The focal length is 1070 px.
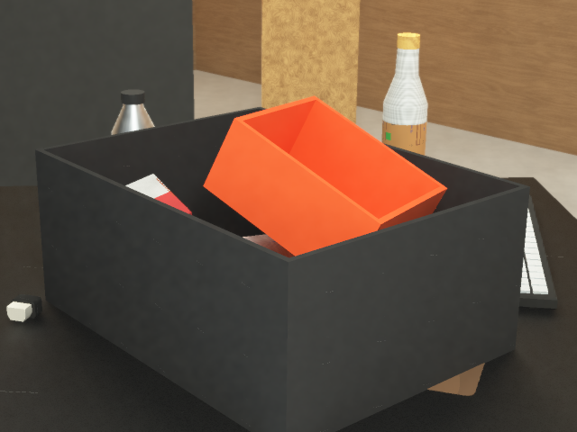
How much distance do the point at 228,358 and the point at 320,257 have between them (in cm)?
13.6

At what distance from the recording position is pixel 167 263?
0.956 metres

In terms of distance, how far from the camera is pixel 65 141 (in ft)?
7.734

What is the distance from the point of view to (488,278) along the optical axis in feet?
3.285

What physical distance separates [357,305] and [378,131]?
10.923ft

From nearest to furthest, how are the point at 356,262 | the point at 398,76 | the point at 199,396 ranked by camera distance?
the point at 356,262 < the point at 199,396 < the point at 398,76

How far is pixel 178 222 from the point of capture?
92.7 centimetres

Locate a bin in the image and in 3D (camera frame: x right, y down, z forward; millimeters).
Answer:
(304, 194), at (14, -18, 926)

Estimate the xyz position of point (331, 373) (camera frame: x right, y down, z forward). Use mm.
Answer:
(36, 131, 889)

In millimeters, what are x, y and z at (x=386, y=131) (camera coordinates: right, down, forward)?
(132, -114, 1451)

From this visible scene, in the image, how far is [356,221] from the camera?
0.905 metres

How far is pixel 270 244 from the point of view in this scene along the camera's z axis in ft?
3.293

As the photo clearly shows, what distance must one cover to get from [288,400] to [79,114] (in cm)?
159.0

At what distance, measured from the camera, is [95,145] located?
1.145 m

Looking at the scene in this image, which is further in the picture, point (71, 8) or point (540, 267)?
point (71, 8)

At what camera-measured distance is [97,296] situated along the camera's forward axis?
1.069 metres

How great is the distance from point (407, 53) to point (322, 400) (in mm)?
655
